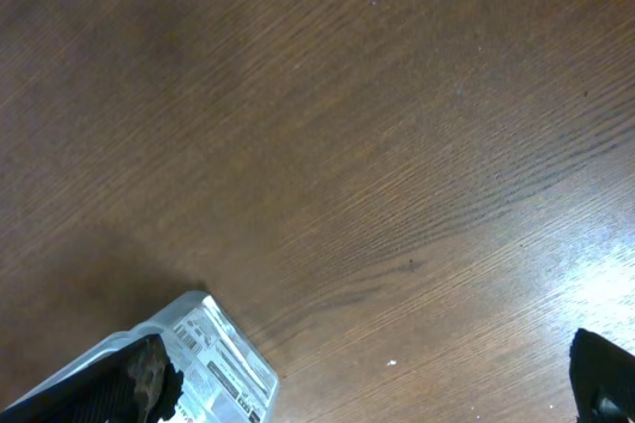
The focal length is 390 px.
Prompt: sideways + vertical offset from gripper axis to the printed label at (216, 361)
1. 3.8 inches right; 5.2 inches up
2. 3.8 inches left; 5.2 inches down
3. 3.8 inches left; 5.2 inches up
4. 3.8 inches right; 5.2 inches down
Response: 2

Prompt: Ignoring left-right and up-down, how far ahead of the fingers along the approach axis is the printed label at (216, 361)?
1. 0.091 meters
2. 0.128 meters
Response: 2

